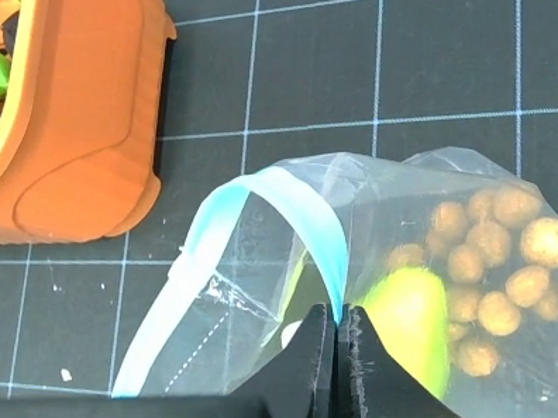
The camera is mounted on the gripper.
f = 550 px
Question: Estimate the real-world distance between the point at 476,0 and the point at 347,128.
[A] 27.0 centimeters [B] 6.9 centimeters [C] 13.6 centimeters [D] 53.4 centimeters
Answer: C

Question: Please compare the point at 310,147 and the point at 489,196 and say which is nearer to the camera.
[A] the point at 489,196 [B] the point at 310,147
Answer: A

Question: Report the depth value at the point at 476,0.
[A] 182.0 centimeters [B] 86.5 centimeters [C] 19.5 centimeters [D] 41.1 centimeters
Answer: D

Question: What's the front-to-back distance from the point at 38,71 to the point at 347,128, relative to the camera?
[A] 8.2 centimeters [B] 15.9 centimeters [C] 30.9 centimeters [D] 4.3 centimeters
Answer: A

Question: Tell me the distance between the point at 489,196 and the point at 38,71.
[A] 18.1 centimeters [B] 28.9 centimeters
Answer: B

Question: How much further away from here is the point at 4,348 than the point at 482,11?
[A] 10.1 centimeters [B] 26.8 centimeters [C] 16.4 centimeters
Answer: A

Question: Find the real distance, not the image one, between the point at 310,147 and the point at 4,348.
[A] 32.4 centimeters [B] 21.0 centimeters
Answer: A

